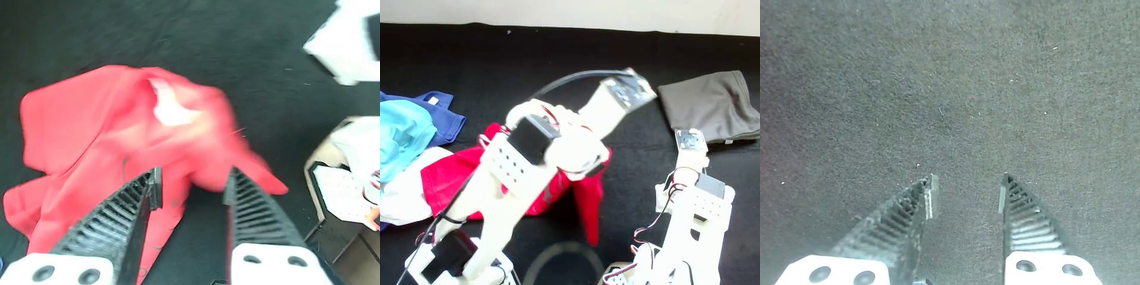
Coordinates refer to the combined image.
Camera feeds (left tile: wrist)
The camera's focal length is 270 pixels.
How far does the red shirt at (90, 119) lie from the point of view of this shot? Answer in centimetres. 29.4
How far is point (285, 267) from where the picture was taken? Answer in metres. 0.074
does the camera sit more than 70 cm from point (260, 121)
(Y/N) N
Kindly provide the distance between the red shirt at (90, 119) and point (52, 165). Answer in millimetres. 69
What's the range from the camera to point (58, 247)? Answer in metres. 0.083
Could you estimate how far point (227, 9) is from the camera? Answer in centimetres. 30.0
